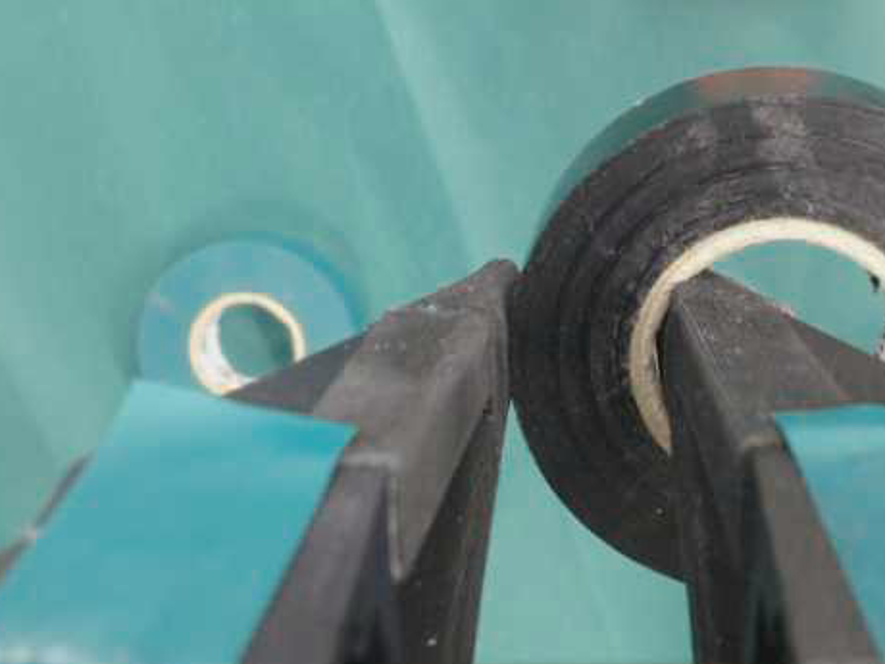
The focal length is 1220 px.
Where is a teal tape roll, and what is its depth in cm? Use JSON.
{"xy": [276, 280], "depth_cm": 39.9}
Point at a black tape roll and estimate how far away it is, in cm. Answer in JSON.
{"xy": [785, 154], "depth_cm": 13.6}
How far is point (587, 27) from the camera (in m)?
0.404
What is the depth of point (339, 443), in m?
0.090
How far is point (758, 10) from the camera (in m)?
0.404
